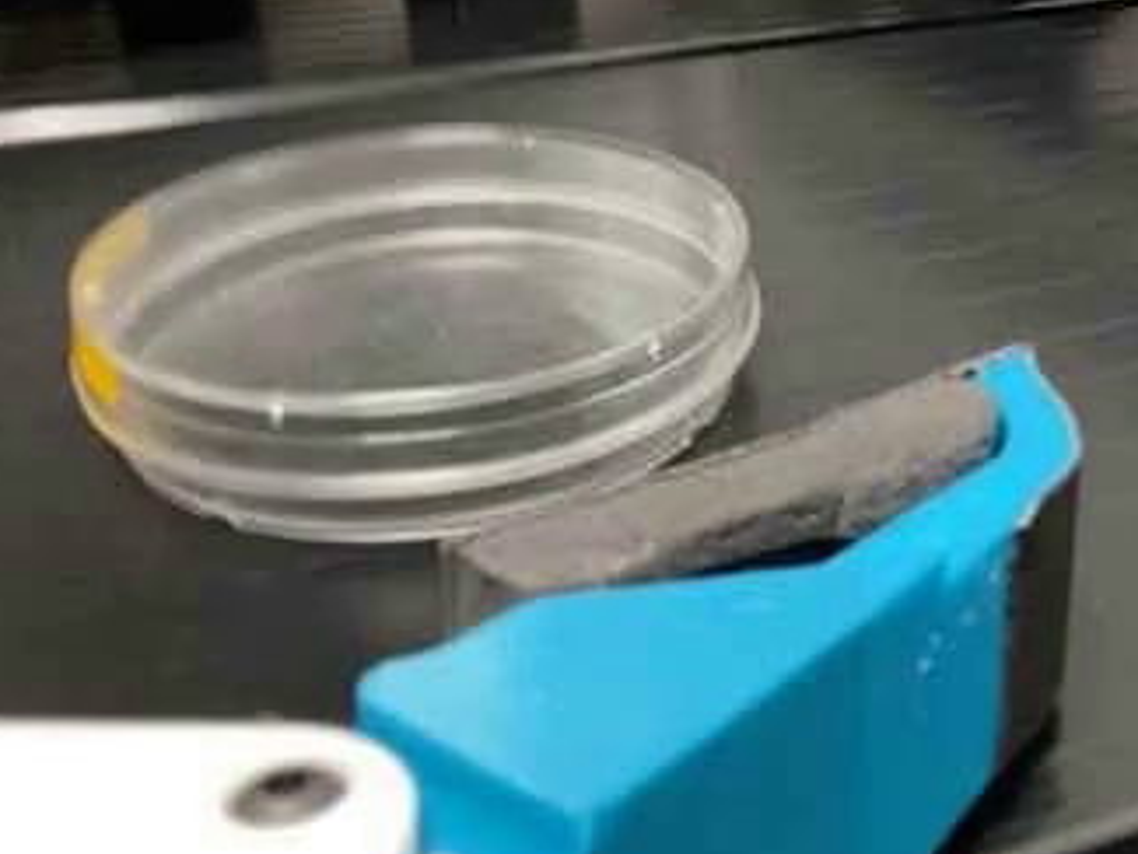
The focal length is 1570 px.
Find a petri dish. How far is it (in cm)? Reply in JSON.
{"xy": [432, 330], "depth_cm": 23.2}
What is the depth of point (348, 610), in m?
0.18
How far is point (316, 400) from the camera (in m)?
0.19
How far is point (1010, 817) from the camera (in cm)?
14.7
